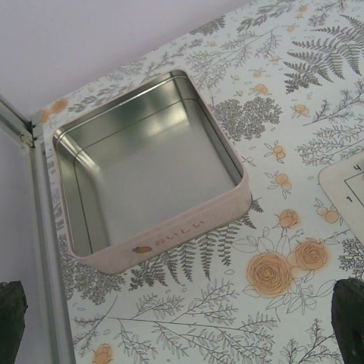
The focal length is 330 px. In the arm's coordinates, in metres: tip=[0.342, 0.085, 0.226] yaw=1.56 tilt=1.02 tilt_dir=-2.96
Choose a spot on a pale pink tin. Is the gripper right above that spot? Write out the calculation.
Pale pink tin: pixel (173, 235)
Going straight down, the gripper lands at: (255, 353)
Gap right in the picture ≈ -0.060 m
Gap up in the picture ≈ 0.101 m
Picture right, in the arm's axes = (cos(yaw), sin(yaw)) = (cos(1.56), sin(1.56)) = (0.011, 1.000)
Picture up, in the arm's axes = (-sin(yaw), cos(yaw)) = (-1.000, 0.011)
Move = gap right × picture right + gap up × picture up = -0.060 × (0.011, 1.000) + 0.101 × (-1.000, 0.011) = (-0.102, -0.059) m
Target = tip + move = (0.342, 0.085) + (-0.102, -0.059) = (0.240, 0.026) m
Distance to move = √((-0.102)² + (-0.059)²) = 0.118 m
Lined up (within 0.02 m)? 0.118 ≥ 0.02, so no
